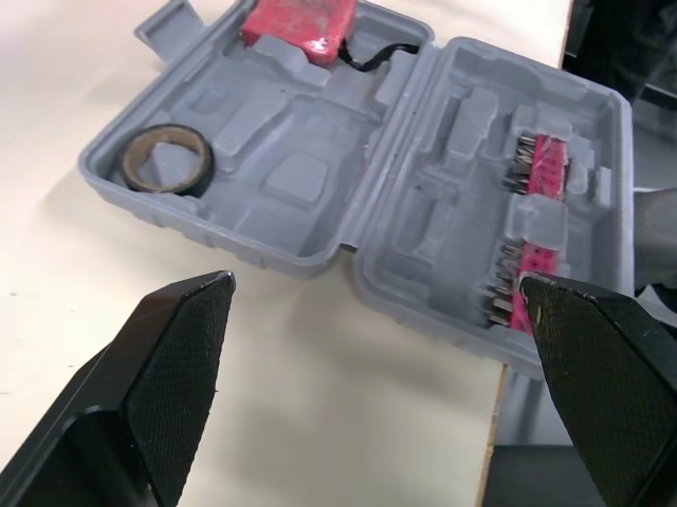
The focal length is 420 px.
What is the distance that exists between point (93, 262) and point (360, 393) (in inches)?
4.95

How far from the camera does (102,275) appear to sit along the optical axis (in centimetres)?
17.4

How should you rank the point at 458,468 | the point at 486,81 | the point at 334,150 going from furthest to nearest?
the point at 486,81 → the point at 334,150 → the point at 458,468

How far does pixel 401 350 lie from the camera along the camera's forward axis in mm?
175

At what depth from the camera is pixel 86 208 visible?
0.190 metres

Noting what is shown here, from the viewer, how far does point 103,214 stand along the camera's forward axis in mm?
189

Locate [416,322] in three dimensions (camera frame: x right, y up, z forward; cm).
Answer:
(3.1, -2.9, 16.8)

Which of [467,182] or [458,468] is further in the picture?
[467,182]

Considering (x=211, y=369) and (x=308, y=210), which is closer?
(x=211, y=369)

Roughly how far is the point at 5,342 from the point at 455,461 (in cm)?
17.8

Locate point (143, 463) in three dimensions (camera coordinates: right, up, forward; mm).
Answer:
(-28, -31, 59)

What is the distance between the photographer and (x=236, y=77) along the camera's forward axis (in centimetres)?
23.9

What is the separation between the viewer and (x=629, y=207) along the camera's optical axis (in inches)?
8.44

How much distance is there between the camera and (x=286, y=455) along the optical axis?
149 mm

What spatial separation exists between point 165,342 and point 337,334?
115mm

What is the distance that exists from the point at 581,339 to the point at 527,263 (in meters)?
0.118

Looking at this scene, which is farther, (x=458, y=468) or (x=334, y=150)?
(x=334, y=150)

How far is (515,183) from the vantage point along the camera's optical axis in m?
0.224

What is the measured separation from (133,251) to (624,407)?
0.592ft

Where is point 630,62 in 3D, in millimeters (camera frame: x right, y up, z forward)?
(612, 394, 862)

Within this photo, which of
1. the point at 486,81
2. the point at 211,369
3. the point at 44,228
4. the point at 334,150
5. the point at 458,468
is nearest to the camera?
the point at 211,369

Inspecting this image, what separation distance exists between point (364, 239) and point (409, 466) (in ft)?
0.298

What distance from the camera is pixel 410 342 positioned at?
177 millimetres
